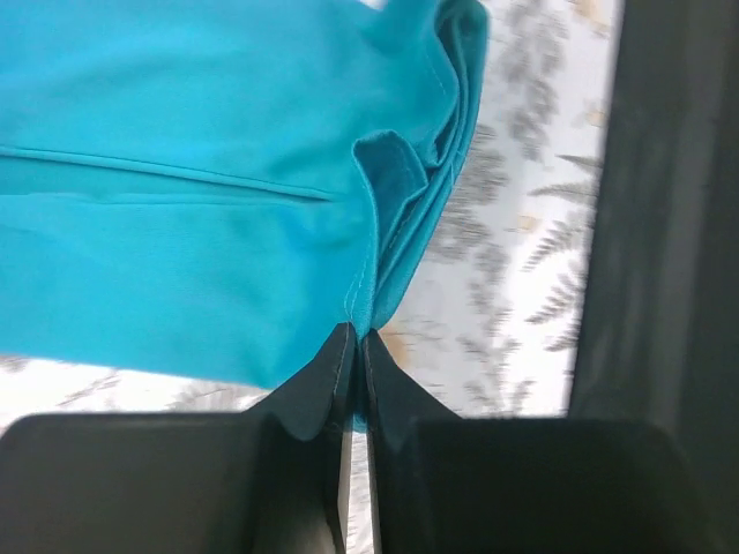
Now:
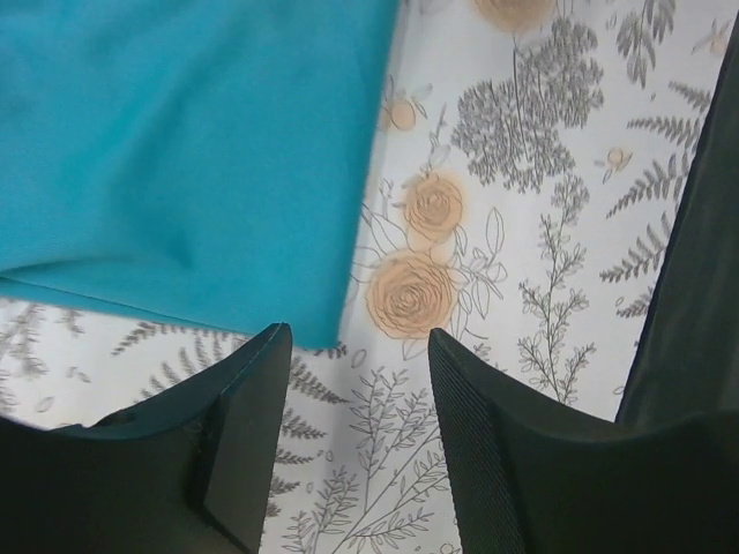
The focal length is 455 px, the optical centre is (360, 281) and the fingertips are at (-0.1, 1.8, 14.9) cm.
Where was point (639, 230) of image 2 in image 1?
[553, 279]
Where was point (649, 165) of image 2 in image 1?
[551, 225]
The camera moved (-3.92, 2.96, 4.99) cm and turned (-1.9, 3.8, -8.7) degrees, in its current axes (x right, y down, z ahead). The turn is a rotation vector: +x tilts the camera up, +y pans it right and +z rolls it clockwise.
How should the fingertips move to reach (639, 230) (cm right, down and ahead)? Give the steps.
In image 1: (553, 279)
Lens distortion: small
With the camera's turn undone = (553, 279) rotated by (1.9, -3.8, 8.7) degrees = (518, 290)
Disparity in x = 518 - 639 = -121 px
Pixels from centre = 518 - 360 = 158 px
Depth = (focal length * move right - pixels from centre * move ahead) / disparity = (455 * (-3.92) - 158 * 4.99) / (-121) = (-1783.6 - 788.42) / (-121) = -2572.02 / (-121) = 21.3 cm
Right of the camera ≈ 13.3 cm
Down from the camera ≈ -2.4 cm
From the fingertips = (right, down, depth) - fingertips = (13.3, -2.4, 21.3) - (-0.1, 1.8, 14.9) = (13.4, -4.2, 6.4) cm
Between the fingers? no
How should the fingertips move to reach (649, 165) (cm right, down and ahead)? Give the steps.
In image 1: (551, 225)
Lens distortion: small
With the camera's turn undone = (551, 225) rotated by (1.9, -3.8, 8.7) degrees = (524, 238)
Disparity in x = 524 - 649 = -125 px
Pixels from centre = 524 - 360 = 164 px
Depth = (focal length * move right - pixels from centre * move ahead) / disparity = (455 * (-3.92) - 164 * 4.99) / (-125) = (-1783.6 - 818.36) / (-125) = -2601.96 / (-125) = 20.8 cm
Right of the camera ≈ 13.4 cm
Down from the camera ≈ -5.4 cm
From the fingertips = (right, down, depth) - fingertips = (13.4, -5.4, 20.8) - (-0.1, 1.8, 14.9) = (13.5, -7.2, 5.9) cm
Between the fingers? no
